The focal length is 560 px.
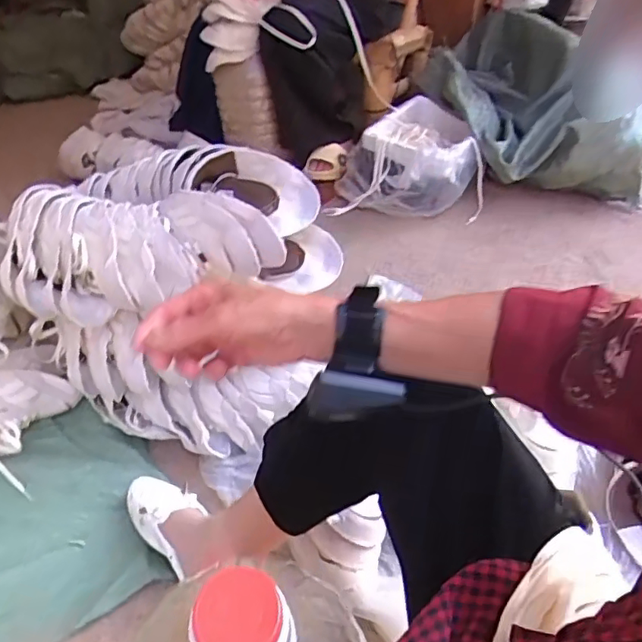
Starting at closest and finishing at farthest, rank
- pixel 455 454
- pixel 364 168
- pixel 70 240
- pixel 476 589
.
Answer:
1. pixel 476 589
2. pixel 455 454
3. pixel 70 240
4. pixel 364 168

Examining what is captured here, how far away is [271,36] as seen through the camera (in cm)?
134.0

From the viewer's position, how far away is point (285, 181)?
2.932ft

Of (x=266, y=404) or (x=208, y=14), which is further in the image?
(x=208, y=14)

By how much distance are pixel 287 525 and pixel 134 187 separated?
1.937ft

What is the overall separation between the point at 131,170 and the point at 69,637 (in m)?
0.684

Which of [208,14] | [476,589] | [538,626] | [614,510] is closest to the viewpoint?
[538,626]

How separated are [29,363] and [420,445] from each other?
640 millimetres

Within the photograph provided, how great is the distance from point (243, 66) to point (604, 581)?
1301 millimetres

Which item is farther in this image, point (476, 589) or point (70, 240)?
point (70, 240)

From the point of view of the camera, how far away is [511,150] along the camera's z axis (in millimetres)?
1522

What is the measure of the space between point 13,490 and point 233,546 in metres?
0.346

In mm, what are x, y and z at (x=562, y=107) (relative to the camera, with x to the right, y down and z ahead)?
(645, -570, 1491)

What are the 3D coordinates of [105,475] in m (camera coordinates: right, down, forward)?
(-0.323, 0.231, 0.835)

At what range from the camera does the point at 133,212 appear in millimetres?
762

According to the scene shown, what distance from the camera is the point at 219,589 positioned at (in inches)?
14.04

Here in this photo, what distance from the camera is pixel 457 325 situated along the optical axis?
427mm

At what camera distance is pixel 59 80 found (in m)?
2.168

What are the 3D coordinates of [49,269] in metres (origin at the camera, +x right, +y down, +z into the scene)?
(-0.369, -0.071, 0.760)

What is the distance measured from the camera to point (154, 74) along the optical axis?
2.044 meters

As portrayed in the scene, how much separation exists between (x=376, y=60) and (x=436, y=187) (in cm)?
40.7

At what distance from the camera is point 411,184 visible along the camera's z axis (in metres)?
1.361

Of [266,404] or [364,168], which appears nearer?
[266,404]
